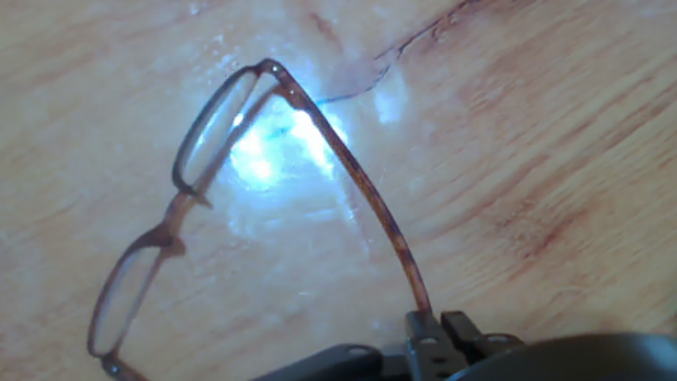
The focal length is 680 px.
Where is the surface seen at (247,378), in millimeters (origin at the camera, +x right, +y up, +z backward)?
(-35, -72, -264)

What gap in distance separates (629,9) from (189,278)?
201mm

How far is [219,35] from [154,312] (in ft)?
0.37

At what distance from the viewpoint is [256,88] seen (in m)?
0.27

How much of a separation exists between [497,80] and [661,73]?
6.3 cm

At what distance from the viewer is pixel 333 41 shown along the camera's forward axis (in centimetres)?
27.0

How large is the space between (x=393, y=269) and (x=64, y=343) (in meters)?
0.13

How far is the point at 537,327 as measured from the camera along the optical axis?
0.26m

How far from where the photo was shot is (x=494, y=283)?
0.27 m

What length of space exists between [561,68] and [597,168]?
0.04m

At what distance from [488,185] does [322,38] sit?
0.286 ft

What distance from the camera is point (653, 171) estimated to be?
0.875 ft

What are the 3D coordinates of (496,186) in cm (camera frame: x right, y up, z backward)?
(6.1, 0.2, -26.7)

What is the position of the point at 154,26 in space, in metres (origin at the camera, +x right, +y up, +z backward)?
(-0.073, 0.066, -0.270)

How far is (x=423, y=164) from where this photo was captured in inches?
10.52

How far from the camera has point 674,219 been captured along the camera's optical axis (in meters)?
0.27

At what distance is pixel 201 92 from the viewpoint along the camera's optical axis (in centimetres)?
26.9

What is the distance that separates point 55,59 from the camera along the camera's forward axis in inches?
10.62
